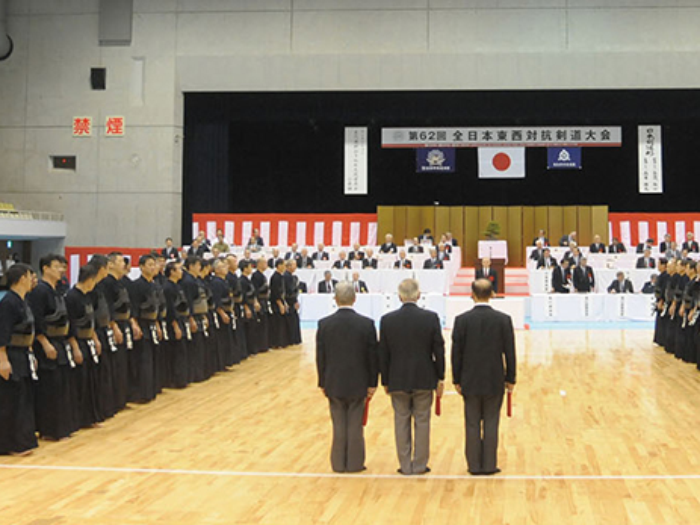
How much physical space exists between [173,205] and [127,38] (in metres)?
5.36

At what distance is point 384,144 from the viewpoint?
25.5m

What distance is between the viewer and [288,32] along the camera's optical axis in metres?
23.7

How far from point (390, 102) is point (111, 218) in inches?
370

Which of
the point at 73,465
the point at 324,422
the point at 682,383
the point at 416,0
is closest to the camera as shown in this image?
the point at 73,465

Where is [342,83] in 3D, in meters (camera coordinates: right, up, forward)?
(-0.21, 5.38, 23.31)

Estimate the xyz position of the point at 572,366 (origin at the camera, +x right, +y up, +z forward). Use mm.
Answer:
(3417, -1608, 11542)

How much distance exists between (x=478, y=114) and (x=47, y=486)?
771 inches

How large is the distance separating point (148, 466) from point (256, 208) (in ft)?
69.2

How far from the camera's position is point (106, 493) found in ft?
18.6

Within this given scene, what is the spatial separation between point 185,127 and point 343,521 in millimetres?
21736

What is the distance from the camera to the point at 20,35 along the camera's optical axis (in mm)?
25493

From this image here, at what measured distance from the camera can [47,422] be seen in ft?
23.8

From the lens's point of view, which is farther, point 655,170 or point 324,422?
point 655,170

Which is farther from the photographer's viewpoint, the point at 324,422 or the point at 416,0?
the point at 416,0

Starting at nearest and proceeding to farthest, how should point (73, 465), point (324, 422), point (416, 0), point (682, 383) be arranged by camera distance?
point (73, 465) → point (324, 422) → point (682, 383) → point (416, 0)

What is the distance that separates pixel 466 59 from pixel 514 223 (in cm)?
579

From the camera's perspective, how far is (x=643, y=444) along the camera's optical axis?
6788 millimetres

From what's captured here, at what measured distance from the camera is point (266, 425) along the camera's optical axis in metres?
7.96

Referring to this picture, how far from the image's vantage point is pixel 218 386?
10.4 metres

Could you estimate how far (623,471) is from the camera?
5.92 m

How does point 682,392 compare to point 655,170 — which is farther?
point 655,170

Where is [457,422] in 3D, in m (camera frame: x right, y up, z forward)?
(1.13, -1.68, 7.98)
